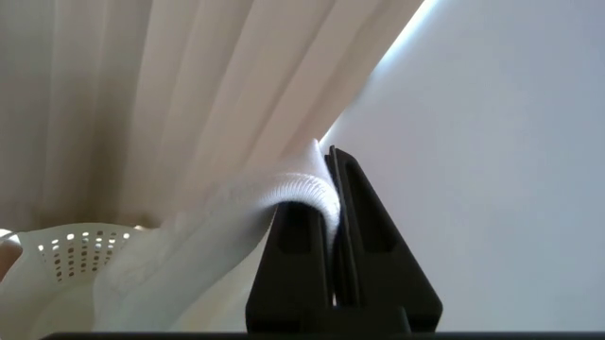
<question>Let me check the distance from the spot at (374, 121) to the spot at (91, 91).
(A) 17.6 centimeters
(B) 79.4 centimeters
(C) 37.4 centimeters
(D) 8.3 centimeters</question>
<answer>(B) 79.4 centimeters</answer>
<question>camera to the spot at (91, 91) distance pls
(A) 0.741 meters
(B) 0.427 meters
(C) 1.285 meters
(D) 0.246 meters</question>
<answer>(A) 0.741 meters</answer>
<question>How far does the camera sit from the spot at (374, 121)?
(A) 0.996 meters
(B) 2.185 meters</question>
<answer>(A) 0.996 meters</answer>
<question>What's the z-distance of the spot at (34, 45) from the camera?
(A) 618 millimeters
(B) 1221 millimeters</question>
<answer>(A) 618 millimeters</answer>
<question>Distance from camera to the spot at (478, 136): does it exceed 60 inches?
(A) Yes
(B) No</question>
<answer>(B) No</answer>
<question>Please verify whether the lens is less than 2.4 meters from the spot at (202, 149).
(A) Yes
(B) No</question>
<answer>(A) Yes</answer>
